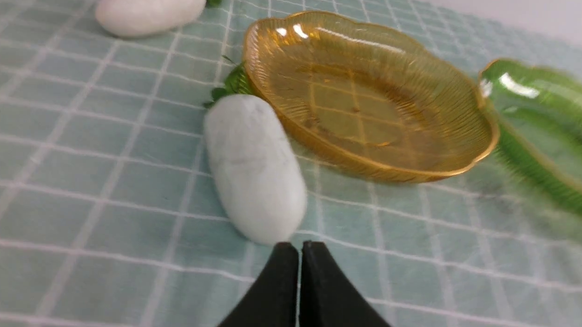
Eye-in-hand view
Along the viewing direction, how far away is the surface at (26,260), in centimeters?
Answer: About 21.4 centimeters.
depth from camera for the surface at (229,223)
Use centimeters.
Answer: The depth is 26.9 centimeters.
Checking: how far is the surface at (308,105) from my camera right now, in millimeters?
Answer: Somewhere near 396 millimeters.
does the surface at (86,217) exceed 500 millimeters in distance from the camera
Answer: No
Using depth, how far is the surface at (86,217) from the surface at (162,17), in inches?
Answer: About 9.0 inches apart.
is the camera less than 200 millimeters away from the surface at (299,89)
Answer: No
